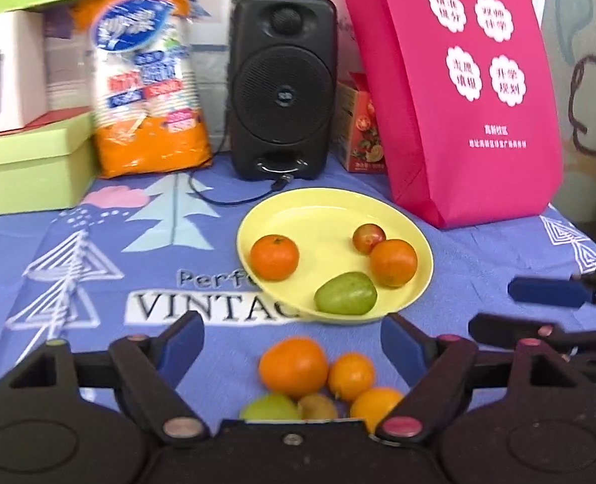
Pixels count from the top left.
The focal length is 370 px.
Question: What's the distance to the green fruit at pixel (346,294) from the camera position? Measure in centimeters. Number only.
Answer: 28.3

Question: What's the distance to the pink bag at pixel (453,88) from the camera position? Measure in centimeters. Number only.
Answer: 39.5

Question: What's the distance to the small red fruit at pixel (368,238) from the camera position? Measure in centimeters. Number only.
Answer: 34.9

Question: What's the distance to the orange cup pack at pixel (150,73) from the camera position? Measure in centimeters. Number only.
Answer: 39.6

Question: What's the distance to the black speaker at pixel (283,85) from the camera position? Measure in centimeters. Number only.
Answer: 40.2

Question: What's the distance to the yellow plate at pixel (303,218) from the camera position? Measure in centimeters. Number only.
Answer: 40.2

